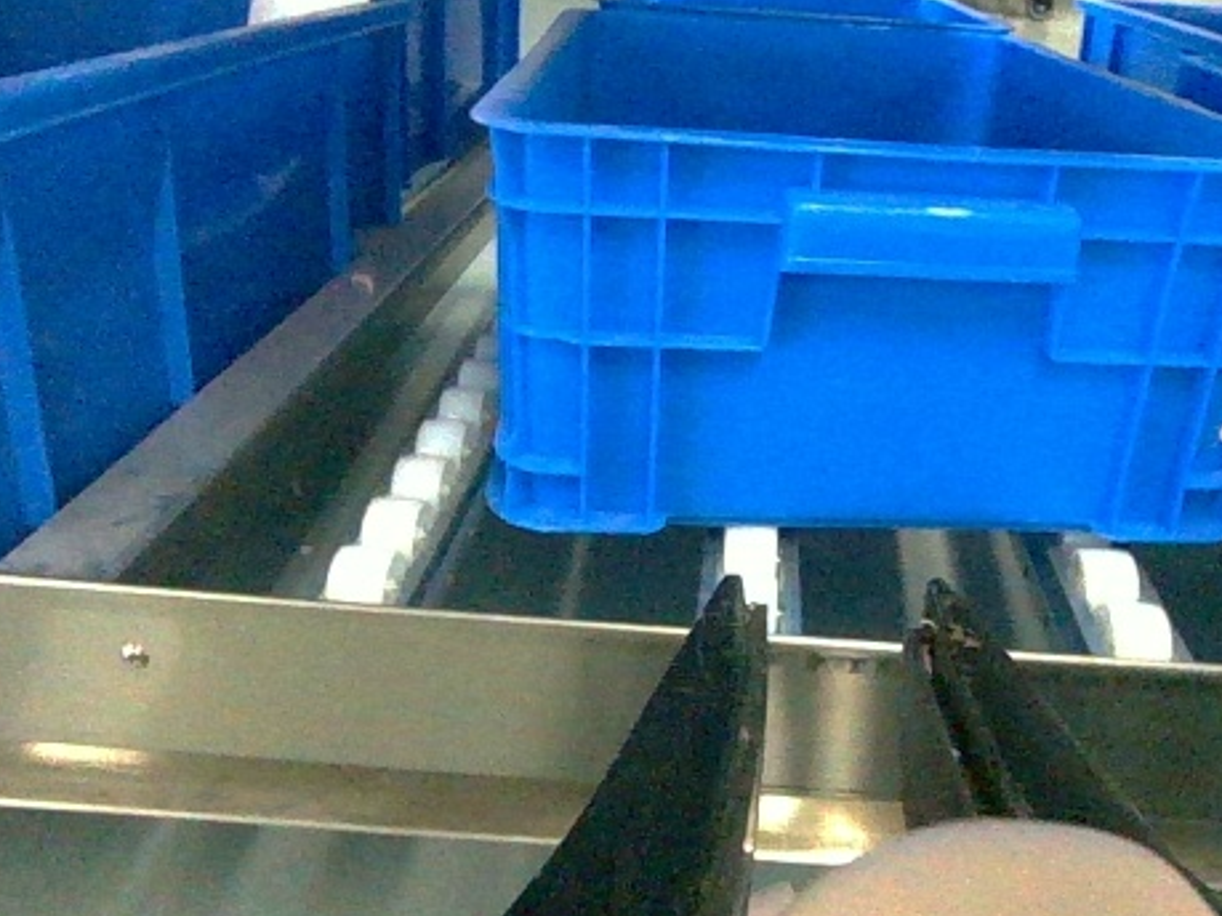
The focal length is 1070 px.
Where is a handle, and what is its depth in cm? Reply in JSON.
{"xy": [839, 232], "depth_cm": 35.8}
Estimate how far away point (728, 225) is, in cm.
36.8
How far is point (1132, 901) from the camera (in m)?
0.06
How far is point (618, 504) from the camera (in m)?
0.41
